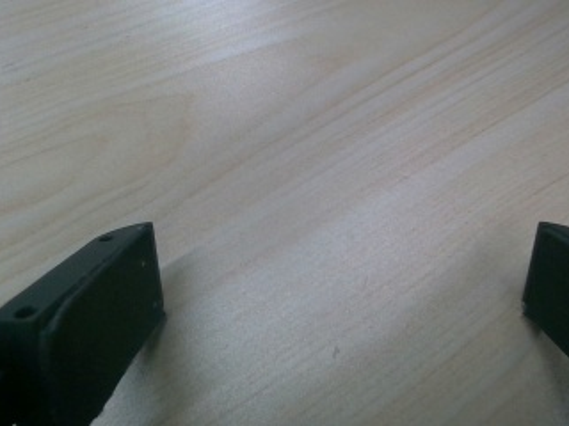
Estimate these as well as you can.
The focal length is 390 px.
I want to know how far the table at (301,134) is from the camera. In centimeters, please. Number only. 12.5
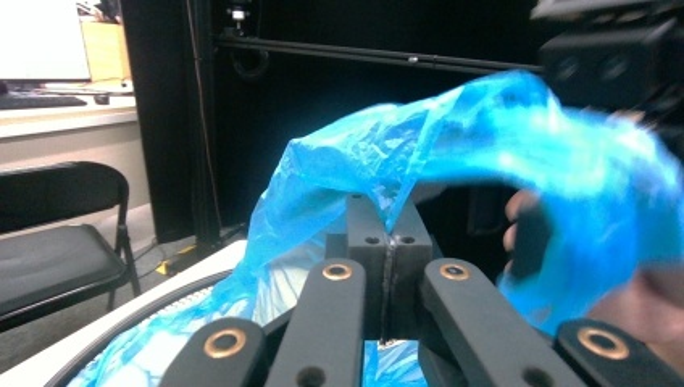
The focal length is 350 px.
I want to know how far point (613,34) is from the camera. In centimeters, please. Number only. 14.4
